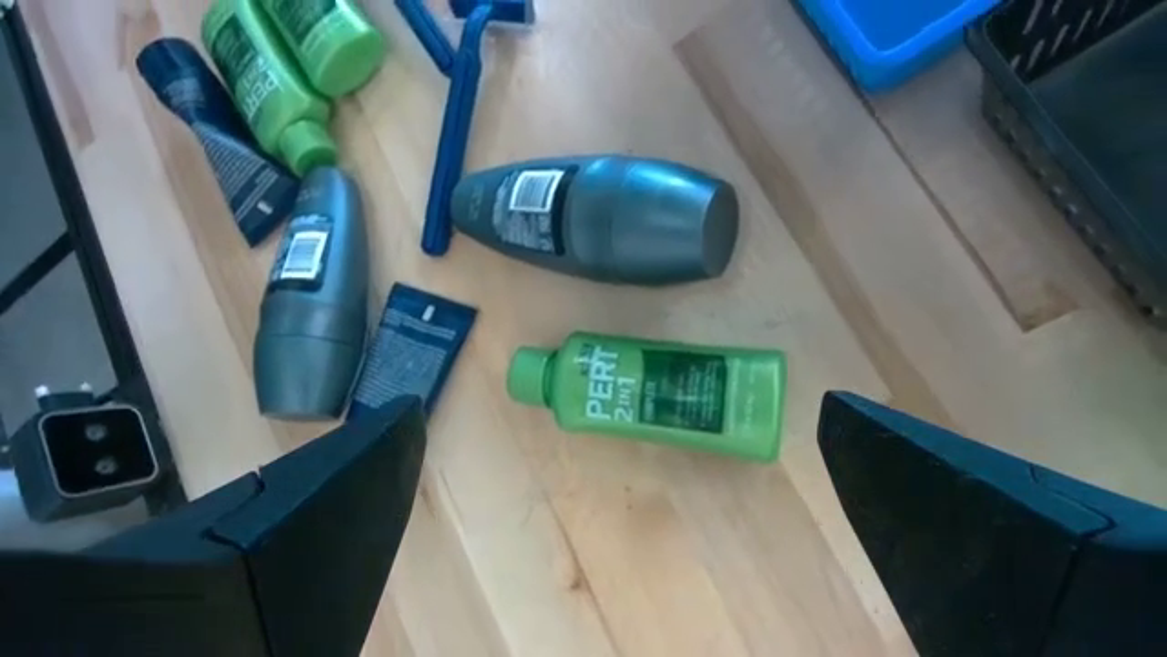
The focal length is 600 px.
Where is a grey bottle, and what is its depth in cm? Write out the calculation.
Pixel: (593, 218)
Edges: (591, 280), (597, 156)
Size in the image = sqrt((597 - 591)^2 + (280 - 156)^2) = 124 px
Actual size: about 4.2 cm
Distance = focal length * actual size / size in the image = 600 * 4.2 / 124 = 20.3 cm
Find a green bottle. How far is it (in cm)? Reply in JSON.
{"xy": [651, 395], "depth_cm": 20.1}
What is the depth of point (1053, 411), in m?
0.187
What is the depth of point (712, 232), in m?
0.189
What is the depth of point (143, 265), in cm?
32.9
